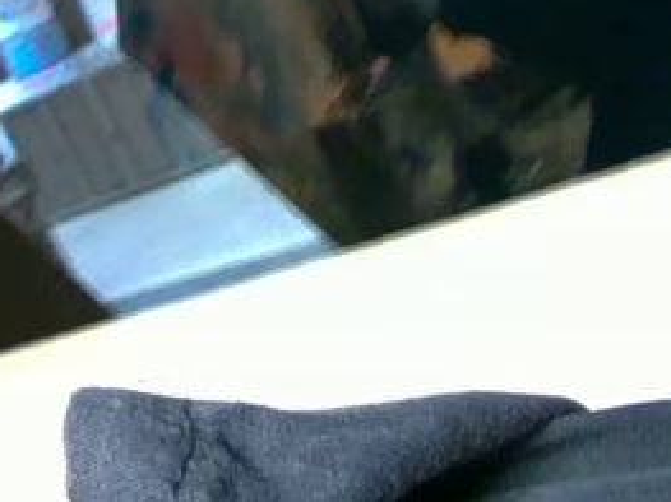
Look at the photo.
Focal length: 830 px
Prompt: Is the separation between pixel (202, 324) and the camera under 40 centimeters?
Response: No

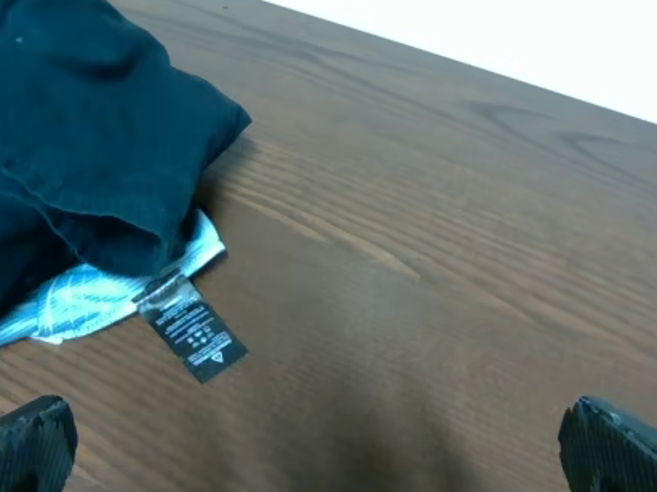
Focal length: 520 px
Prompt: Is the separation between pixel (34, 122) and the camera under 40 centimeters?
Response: Yes

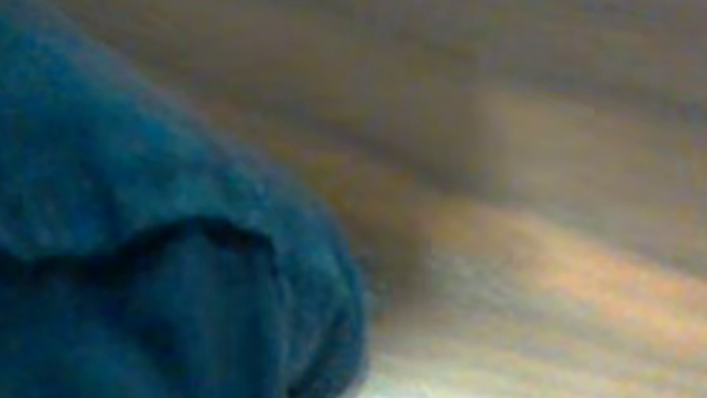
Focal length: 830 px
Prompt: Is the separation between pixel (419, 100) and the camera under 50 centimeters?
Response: Yes

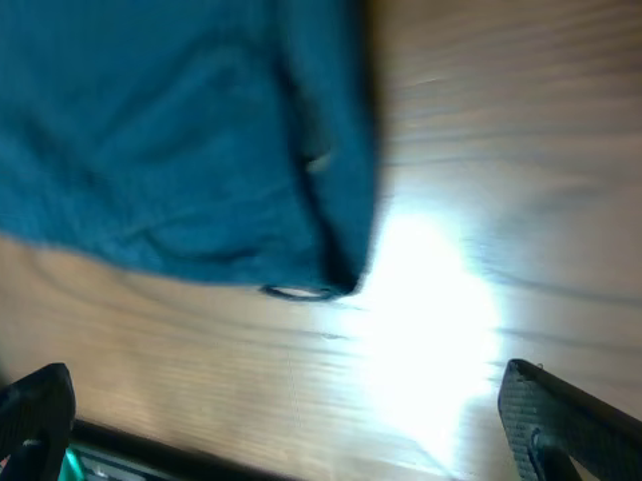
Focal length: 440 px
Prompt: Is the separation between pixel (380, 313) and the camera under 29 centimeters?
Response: Yes

